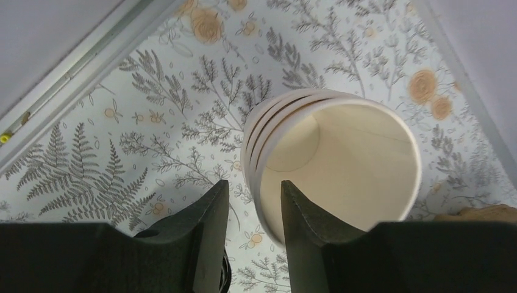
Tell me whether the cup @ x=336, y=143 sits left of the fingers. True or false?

false

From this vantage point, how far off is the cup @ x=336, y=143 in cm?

approx. 21.1 centimeters

